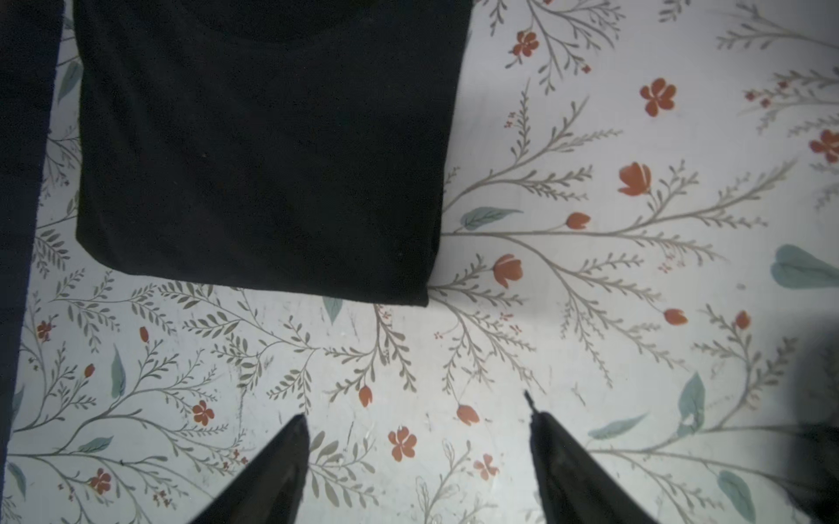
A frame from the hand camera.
remaining TCP advance to the black garment at (266, 117)?

4.6 in from the fingertips.

Tell me the sideways offset of the black garment at (266, 117) relative to the end effector.

About 3.2 in left.

